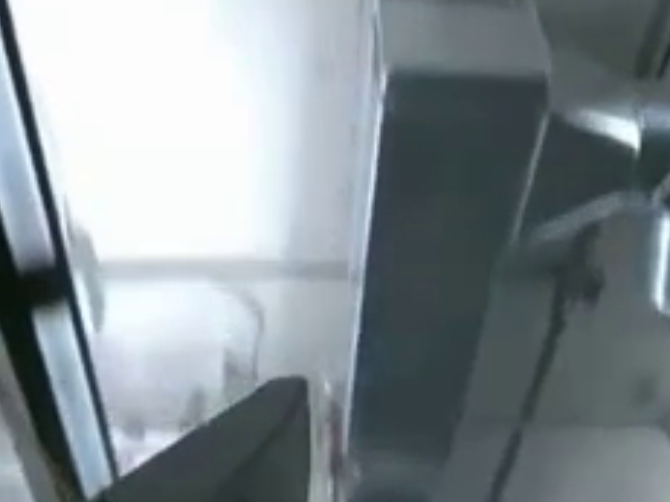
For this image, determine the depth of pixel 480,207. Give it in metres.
Roughly 1.206 metres from the viewpoint.
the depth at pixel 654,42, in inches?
It's about 47.1 inches away.
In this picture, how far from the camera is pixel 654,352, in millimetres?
I'd say 1625 millimetres.
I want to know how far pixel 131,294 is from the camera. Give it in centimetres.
It's 147.3 centimetres away.
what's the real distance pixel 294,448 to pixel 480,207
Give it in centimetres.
Looks like 113.2 centimetres.
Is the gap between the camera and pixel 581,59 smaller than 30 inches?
no
